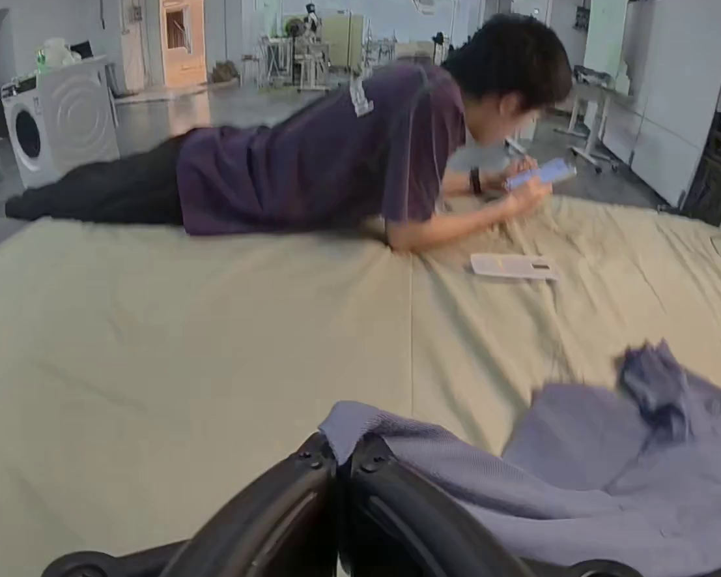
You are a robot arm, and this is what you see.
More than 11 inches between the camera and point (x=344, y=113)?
Yes
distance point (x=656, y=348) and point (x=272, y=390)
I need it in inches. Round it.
~20 inches
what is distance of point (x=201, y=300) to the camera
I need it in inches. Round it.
~19 inches
